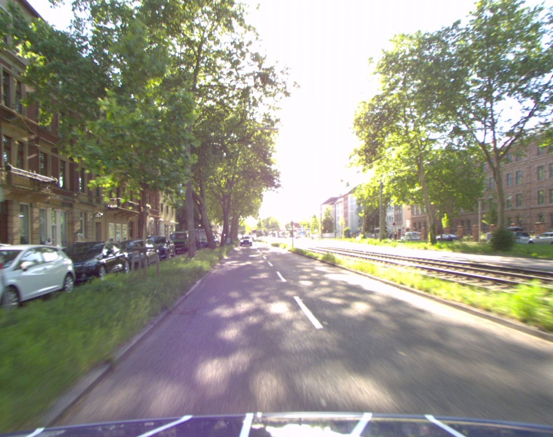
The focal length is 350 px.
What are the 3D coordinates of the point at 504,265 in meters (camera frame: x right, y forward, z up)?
(11.46, 18.67, -2.48)

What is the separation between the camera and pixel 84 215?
27377 mm

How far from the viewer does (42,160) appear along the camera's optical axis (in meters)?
21.3

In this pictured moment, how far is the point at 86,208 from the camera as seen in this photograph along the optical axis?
27.0 m

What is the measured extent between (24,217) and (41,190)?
2026mm

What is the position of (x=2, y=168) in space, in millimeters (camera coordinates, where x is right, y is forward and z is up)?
(-14623, 17638, 2653)

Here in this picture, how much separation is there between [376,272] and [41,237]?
21445 mm

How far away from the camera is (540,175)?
191ft

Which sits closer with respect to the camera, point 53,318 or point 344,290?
point 53,318

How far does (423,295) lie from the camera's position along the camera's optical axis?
8.64m

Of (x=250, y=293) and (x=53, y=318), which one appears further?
(x=250, y=293)

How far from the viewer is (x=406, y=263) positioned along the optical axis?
68.1ft

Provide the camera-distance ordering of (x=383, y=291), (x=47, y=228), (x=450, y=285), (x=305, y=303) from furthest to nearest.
1. (x=47, y=228)
2. (x=450, y=285)
3. (x=383, y=291)
4. (x=305, y=303)

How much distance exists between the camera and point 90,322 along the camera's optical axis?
17.7 ft

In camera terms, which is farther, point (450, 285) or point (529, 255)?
point (529, 255)

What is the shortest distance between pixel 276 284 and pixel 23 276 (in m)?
7.53

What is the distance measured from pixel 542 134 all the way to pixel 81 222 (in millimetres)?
35691

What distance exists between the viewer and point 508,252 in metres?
27.2

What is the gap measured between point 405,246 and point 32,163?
124 feet

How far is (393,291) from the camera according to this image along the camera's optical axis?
996 centimetres

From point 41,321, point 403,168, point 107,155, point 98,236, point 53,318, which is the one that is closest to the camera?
point 41,321

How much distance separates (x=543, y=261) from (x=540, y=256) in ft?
4.36

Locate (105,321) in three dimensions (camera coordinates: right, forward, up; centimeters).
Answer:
(-275, 527, -164)
